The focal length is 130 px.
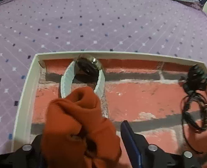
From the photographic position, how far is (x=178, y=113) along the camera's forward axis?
17.5 centimetres

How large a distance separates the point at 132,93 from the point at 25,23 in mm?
346

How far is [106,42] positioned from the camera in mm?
251

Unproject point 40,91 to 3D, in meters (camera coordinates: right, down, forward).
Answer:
(-0.090, 0.009, 0.168)

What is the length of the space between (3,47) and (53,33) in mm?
133

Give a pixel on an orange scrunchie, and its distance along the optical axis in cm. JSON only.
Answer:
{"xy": [76, 119], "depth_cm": 8.1}

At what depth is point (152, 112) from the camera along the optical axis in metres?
0.171

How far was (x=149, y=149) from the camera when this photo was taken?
0.070 meters

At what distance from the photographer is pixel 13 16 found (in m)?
0.340

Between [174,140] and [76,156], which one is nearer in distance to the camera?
[76,156]

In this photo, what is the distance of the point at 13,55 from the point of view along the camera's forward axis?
8.44 inches

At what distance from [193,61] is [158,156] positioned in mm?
228

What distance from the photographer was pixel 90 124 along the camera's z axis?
8.5cm

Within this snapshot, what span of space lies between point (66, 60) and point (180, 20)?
506 millimetres

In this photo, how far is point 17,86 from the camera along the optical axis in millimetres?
172

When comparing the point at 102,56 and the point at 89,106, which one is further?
the point at 102,56

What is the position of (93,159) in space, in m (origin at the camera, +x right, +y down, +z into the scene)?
(-0.007, 0.062, 0.091)

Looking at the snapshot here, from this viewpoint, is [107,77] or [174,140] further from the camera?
[107,77]

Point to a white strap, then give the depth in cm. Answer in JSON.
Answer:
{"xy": [82, 73], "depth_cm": 19.2}

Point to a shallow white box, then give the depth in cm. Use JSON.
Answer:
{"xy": [24, 102], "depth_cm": 12.8}
